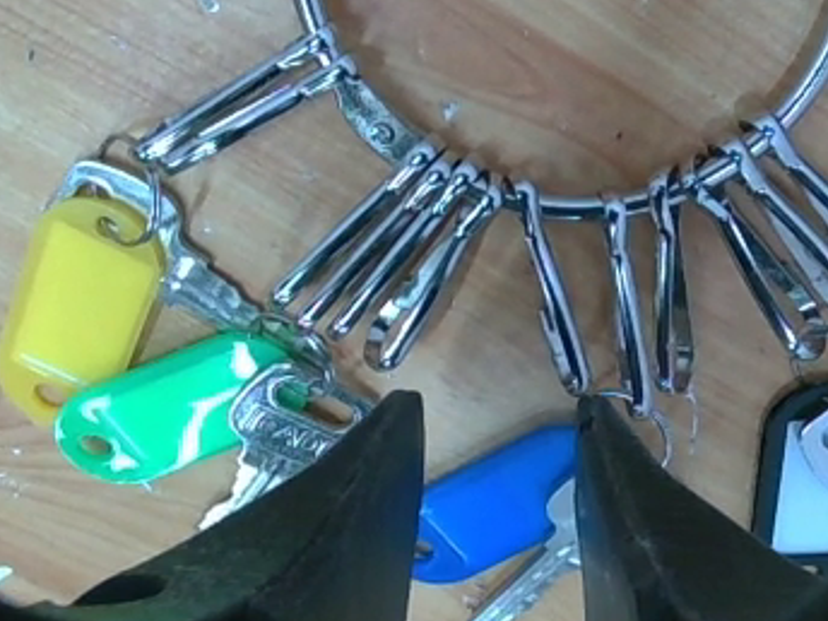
Q1. Which side of the image centre has room free of the green key seen at (155,420), right or left?
A1. right

Q2. If the image were flipped left-to-right, on which side of the blue-tagged key seen at (482,511) would the green key seen at (155,420) be, right or left?
A2. right

